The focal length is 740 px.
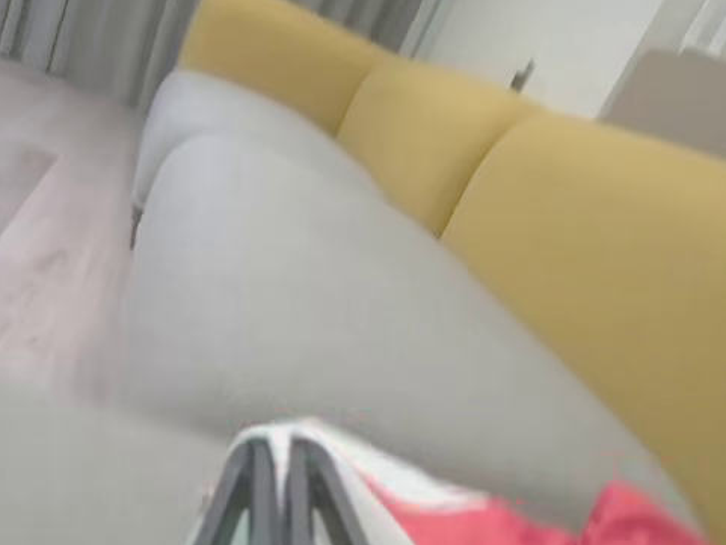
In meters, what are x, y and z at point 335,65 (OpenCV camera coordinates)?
(-0.104, -0.705, 2.719)

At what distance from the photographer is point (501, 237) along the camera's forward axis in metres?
1.459

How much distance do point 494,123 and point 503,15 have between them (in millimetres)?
1153

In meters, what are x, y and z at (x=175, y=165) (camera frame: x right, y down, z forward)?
(-0.323, -0.183, 1.289)

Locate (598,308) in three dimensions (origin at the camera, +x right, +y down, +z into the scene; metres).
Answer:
(0.335, 0.056, 1.113)

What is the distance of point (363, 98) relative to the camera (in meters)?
2.639

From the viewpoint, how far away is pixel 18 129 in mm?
2229

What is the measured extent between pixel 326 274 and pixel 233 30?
207.0cm

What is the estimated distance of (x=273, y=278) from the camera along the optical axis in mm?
741

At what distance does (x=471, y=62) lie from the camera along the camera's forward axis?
2810 millimetres

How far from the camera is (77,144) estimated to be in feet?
7.806

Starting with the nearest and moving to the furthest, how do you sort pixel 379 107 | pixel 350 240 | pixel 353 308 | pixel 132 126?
pixel 353 308 → pixel 350 240 → pixel 379 107 → pixel 132 126

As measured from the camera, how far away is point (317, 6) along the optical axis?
11.631 ft

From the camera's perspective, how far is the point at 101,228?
1753mm

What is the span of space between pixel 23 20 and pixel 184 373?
3.213 m

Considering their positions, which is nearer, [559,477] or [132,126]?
[559,477]

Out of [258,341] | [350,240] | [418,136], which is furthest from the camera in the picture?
[418,136]

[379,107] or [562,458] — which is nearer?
[562,458]

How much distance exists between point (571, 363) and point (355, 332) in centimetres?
52.4

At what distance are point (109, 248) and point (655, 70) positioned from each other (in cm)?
128.9

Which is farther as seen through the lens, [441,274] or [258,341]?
[441,274]

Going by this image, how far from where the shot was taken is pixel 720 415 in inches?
33.08

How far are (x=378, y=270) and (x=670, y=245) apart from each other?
0.401 metres
